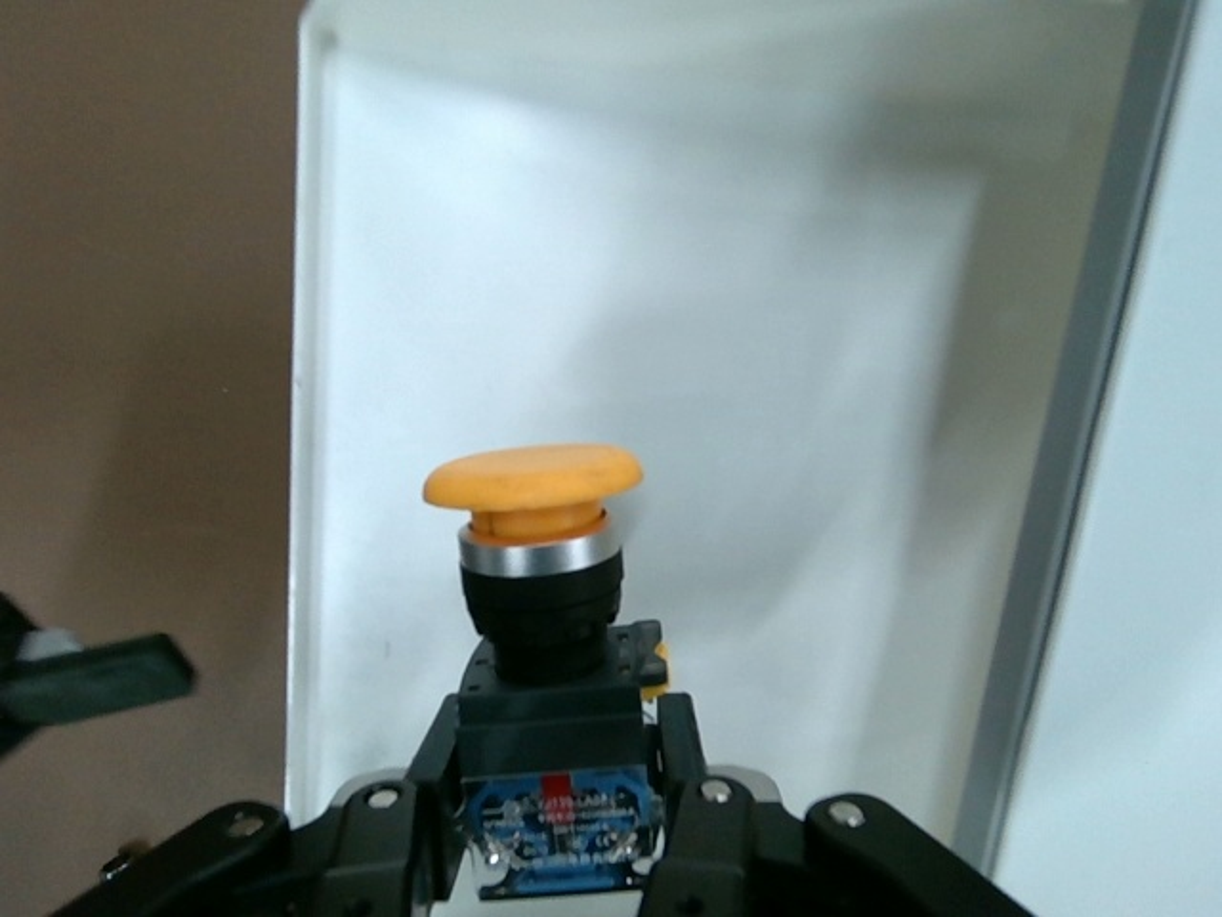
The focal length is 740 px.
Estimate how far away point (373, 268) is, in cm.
17.8
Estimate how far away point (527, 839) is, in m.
0.132
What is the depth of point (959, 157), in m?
0.178
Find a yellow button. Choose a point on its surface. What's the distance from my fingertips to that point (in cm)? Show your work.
Where the fingertips would meet: at (566, 730), depth ≈ 16.4 cm
Yellow button: at (531, 495), depth ≈ 13.0 cm
Forward = object depth - fingertip depth = 13.0 - 16.4 = -3.4 cm
Right of the fingertips ≈ -0.4 cm
Down from the fingertips ≈ -5.4 cm
Total distance = sqrt(forward^2 + right^2 + down^2) = sqrt((-3.4)^2 + (-0.4)^2 + (-5.4)^2) = 6.4 cm
